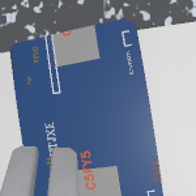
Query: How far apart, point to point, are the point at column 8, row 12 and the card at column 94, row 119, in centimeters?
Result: 6.0 centimetres
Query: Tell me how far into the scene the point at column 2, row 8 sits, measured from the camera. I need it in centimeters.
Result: 13.9 centimetres
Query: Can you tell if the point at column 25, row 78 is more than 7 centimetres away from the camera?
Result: yes
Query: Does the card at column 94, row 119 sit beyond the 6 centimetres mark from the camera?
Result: yes
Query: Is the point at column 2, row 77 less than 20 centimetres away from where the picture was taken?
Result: yes
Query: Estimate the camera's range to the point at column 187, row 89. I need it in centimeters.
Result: 12.0 centimetres
